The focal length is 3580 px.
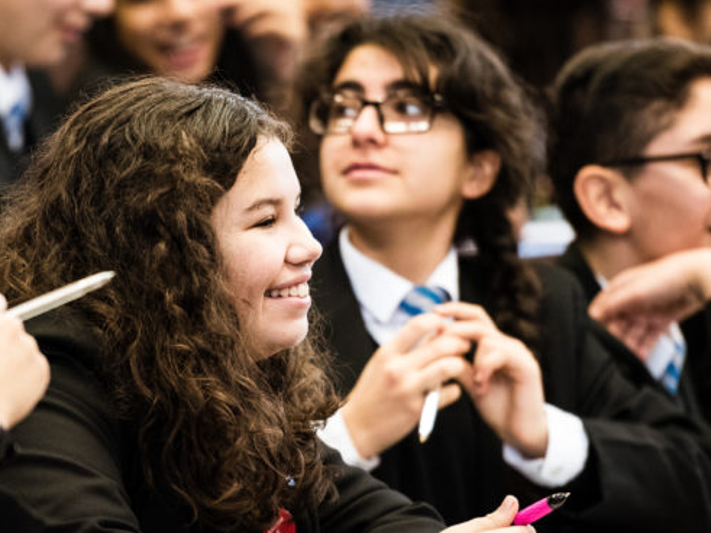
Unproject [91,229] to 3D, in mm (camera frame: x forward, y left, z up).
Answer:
(4136, 305, 43)

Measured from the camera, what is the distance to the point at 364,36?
19.2 feet

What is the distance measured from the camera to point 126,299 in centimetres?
408

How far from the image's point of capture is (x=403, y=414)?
4.81 metres

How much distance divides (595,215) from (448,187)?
1.78 feet

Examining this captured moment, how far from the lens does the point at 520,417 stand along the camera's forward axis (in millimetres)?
4910

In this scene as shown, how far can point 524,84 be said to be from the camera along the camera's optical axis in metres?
6.50

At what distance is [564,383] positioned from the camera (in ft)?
18.1

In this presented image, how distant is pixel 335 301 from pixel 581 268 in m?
0.77

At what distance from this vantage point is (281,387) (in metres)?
4.37

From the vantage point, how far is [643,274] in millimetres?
5772

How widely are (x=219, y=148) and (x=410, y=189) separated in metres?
1.37

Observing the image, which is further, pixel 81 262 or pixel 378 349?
pixel 378 349

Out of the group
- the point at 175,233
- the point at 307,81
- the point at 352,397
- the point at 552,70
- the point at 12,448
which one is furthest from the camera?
the point at 552,70

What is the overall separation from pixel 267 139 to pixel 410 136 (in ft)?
4.46

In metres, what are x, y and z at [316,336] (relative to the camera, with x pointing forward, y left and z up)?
(5.17, 0.06, -0.10)

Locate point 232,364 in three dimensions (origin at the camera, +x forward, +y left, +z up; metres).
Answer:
(4.05, 0.14, -0.11)

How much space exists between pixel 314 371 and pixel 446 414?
91 cm

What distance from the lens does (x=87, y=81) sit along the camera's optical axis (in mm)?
8257

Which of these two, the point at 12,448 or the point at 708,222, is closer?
the point at 12,448

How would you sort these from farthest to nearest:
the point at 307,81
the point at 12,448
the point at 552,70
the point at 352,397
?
the point at 552,70, the point at 307,81, the point at 352,397, the point at 12,448

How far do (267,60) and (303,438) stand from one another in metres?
5.00

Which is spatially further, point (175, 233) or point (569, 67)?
point (569, 67)
